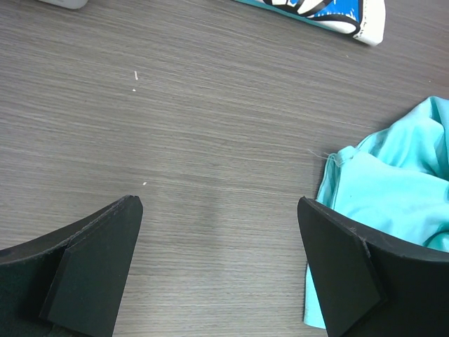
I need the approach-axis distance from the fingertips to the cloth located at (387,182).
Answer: ~10.8cm
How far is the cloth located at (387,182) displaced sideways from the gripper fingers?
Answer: Right: 19.3cm
